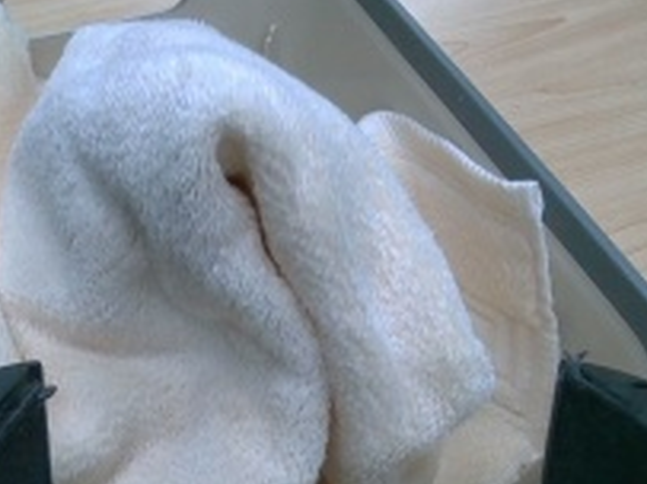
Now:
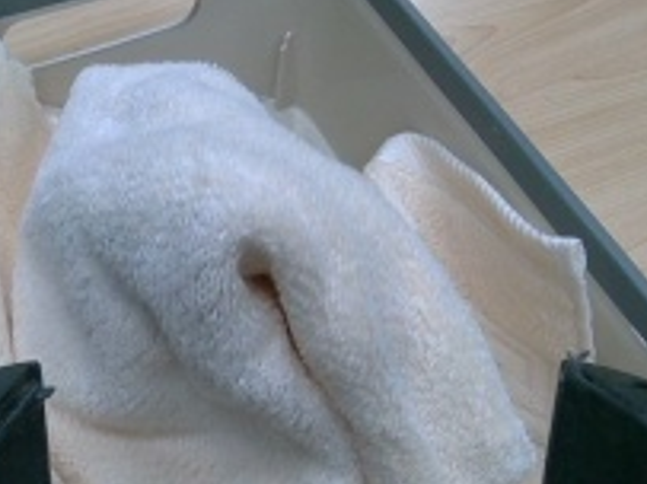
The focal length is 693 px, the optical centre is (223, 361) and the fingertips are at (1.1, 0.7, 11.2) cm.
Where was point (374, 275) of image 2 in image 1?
[343, 179]
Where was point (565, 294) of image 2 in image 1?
[524, 239]
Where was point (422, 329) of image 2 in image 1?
[387, 242]
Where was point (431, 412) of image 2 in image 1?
[395, 324]
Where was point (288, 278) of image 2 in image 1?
[262, 163]
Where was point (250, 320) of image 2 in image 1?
[225, 205]
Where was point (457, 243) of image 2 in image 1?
[428, 210]
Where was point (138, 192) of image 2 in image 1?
[125, 90]
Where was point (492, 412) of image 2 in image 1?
[452, 327]
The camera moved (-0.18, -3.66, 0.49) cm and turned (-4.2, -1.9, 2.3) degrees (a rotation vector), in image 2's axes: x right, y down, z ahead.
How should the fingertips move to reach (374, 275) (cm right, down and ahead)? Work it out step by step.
Same point in image 1: (343, 179)
Lens distortion: small
Without the rotation = (343, 179) rotated by (4.2, 1.9, -2.3) degrees = (361, 117)
Parallax in y = 117 − 275 = -158 px
Pixels from centre = 117 − 361 = -244 px
Depth = (focal length × move down − pixels from centre × move ahead) ÷ parallax = (693 × (-3.66) − (-244) × 0.49) ÷ (-158) = (-2536.38 − (-119.56)) ÷ (-158) = -2416.82 ÷ (-158) = 15.3 cm
Right of the camera = (x − centre x) × depth ÷ focal length = (374 − 223) × 15.3 ÷ 693 = 3.3 cm
Down from the camera = (y − centre y) × depth ÷ focal length = (275 − 361) × 15.3 ÷ 693 = -1.9 cm
From the fingertips = (right, down, depth) − fingertips = (3.3, -1.9, 15.3) − (1.1, 0.7, 11.2) = (2.2, -2.6, 4.1) cm
Is that point where the fingertips would close? no
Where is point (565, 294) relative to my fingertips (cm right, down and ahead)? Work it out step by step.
Same point in image 1: (524, 239)
Lens distortion: small
Without the rotation = (524, 239) rotated by (4.2, 1.9, -2.3) degrees = (551, 171)
Parallax in y = 171 − 294 = -123 px
Pixels from centre = 171 − 361 = -190 px
Depth = (focal length × move down − pixels from centre × move ahead) ÷ parallax = (693 × (-3.66) − (-190) × 0.49) ÷ (-123) = (-2536.38 − (-93.1)) ÷ (-123) = -2443.28 ÷ (-123) = 19.9 cm
Right of the camera = (x − centre x) × depth ÷ focal length = (565 − 223) × 19.9 ÷ 693 = 9.8 cm
Down from the camera = (y − centre y) × depth ÷ focal length = (294 − 361) × 19.9 ÷ 693 = -1.9 cm
From the fingertips = (right, down, depth) − fingertips = (9.8, -1.9, 19.9) − (1.1, 0.7, 11.2) = (8.7, -2.6, 8.7) cm
Is that point where the fingertips would close? no
